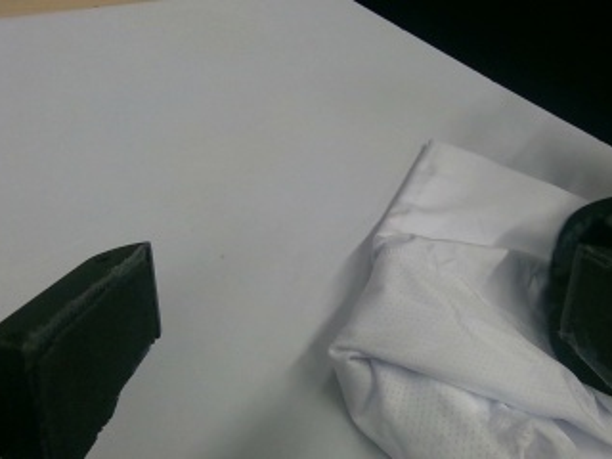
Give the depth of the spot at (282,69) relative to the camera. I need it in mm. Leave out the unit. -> 337
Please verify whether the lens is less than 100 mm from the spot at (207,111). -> Nope.
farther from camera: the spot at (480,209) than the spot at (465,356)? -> Yep.
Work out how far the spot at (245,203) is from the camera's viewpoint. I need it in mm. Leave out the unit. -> 224
